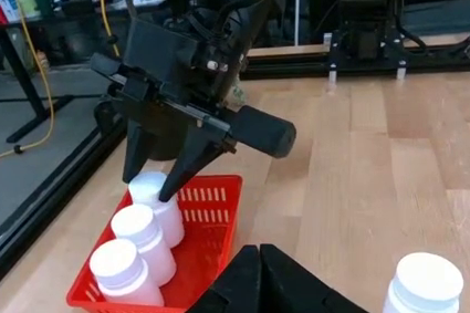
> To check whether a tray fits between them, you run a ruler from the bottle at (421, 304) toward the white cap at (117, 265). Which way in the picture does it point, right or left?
left
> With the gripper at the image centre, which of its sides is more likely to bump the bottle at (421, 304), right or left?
right
